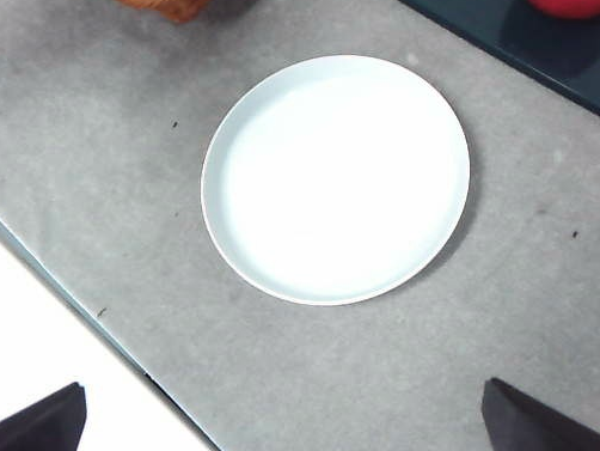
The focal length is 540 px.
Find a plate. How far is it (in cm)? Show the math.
Location: (335, 182)
Endpoints: (240, 275), (430, 85)
Apparent size = sqrt((430 - 240)**2 + (275 - 85)**2) = 269 px
Real size ~ 18.7 cm
Distance from the camera = focal length * real size / apparent size = 540 * 18.7 / 269 = 37.5 cm
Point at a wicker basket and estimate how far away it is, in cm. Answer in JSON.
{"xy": [177, 0], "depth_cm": 42.2}
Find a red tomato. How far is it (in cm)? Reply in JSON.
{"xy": [579, 2], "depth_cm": 34.7}
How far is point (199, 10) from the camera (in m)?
0.459
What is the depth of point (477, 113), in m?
0.381
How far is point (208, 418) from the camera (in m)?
0.367
